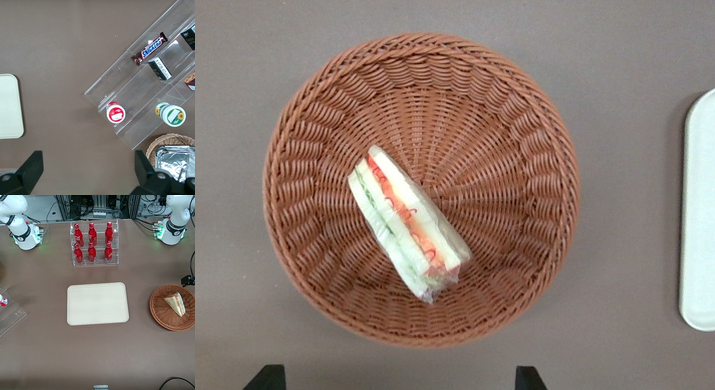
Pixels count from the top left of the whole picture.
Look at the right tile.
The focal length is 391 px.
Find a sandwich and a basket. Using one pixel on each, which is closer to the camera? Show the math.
Sandwich: at (408, 224), depth: about 32.7 cm
Basket: at (510, 151), depth: about 38.7 cm
Depths: 32.7 < 38.7
Closer to the camera: sandwich
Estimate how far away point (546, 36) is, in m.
0.368
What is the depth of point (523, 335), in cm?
46.0
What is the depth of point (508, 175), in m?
0.391
